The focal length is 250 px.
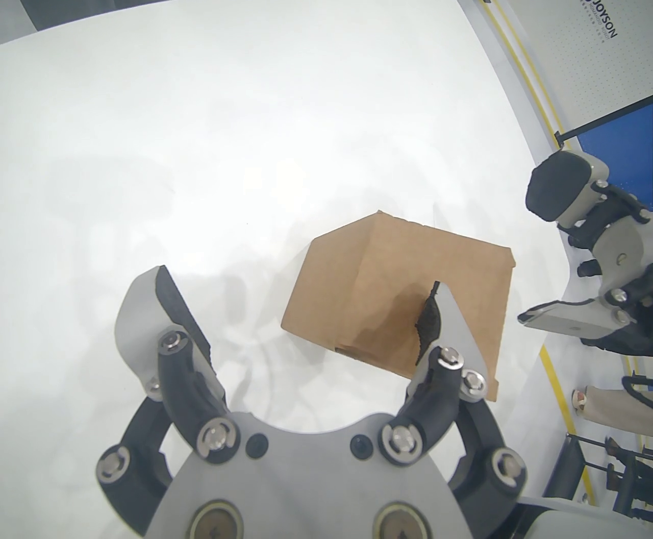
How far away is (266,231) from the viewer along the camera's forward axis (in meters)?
0.19

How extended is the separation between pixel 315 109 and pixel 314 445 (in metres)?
0.25

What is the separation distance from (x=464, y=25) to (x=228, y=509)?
2.038ft

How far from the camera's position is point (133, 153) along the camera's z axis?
0.15m

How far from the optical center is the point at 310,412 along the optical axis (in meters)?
0.20

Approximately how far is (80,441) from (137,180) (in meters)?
0.16

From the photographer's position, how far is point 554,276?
43.2 centimetres

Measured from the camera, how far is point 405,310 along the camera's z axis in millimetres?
123

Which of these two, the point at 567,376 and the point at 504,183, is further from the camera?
the point at 567,376

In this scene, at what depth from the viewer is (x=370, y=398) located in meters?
0.22

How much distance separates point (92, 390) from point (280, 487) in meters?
0.15

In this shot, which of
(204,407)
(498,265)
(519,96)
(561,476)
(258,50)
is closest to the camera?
(204,407)

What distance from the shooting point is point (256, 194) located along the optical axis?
0.623 feet

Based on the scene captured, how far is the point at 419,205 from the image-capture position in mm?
274

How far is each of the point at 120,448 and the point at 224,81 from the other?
0.23 metres

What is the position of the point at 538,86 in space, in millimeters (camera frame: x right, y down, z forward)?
(1992, -1650, 1927)

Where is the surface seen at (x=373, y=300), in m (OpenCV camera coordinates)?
(0.031, 0.013, 0.124)

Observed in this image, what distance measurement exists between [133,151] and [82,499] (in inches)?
8.59

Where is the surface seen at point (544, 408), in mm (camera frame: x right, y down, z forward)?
(1491, 863, 1448)

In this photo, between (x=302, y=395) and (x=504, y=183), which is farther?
(x=504, y=183)

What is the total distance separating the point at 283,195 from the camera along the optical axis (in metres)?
0.20

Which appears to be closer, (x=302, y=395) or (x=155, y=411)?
(x=155, y=411)

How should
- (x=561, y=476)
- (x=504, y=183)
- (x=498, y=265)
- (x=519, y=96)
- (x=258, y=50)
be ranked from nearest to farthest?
(x=498, y=265)
(x=258, y=50)
(x=504, y=183)
(x=561, y=476)
(x=519, y=96)
